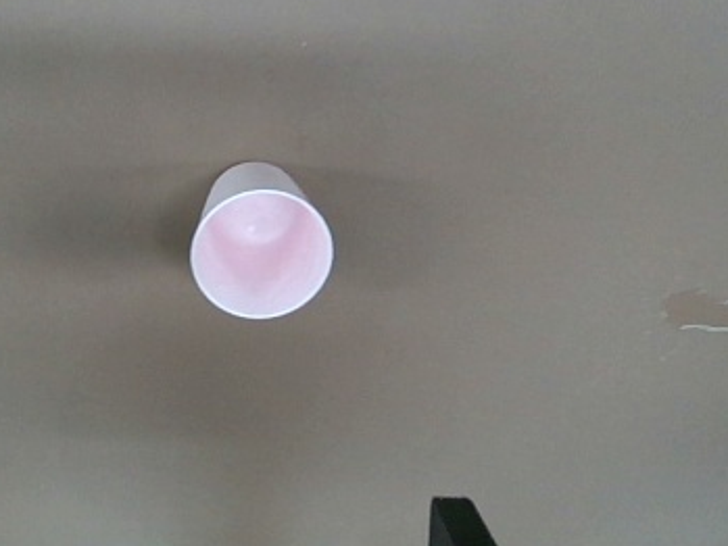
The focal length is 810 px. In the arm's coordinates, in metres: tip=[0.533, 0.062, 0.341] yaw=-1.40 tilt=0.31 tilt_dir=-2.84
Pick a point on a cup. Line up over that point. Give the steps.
Cup: pixel (261, 253)
Spot straight below the gripper: (202, 88)
Gap right in the picture: about 0.033 m
Gap up in the picture: about -0.098 m
Picture right, in the arm's axes = (cos(yaw), sin(yaw)) = (cos(-1.40), sin(-1.40)) = (0.170, -0.985)
Picture up, in the arm's axes = (-sin(yaw), cos(yaw)) = (0.985, 0.170)
Move = gap right * picture right + gap up * picture up = 0.033 * (0.170, -0.985) + (-0.098) * (0.985, 0.170) = (-0.091, -0.049) m
New position = tip + move = (0.533, 0.062) + (-0.091, -0.049) = (0.442, 0.013) m
Distance to move = sqrt((-0.091)^2 + (-0.049)^2) = 0.103 m
Already lined up (within 0.02 m)? 0.103 >= 0.02, so no
